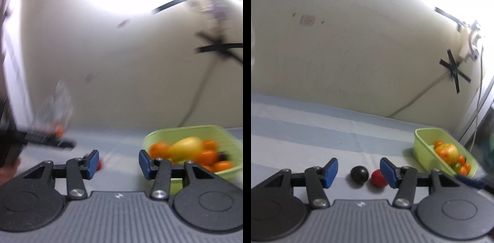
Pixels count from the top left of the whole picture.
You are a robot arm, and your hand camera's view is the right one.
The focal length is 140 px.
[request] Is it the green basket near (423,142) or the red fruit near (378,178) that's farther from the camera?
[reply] The green basket
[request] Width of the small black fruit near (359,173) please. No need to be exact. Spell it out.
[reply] Twenty-eight millimetres
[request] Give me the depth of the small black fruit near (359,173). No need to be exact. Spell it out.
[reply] One hundred ninety millimetres
